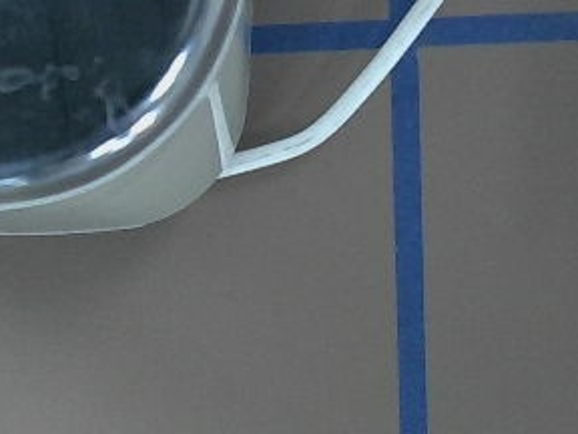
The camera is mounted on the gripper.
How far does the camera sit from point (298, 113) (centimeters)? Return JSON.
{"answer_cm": 34.2}
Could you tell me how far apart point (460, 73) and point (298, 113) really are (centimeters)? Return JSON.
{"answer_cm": 6.0}
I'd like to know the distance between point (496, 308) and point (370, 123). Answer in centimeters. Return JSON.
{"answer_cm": 8.1}
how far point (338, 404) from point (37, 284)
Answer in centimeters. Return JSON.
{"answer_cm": 11.9}
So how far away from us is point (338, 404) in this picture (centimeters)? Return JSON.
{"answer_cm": 34.0}
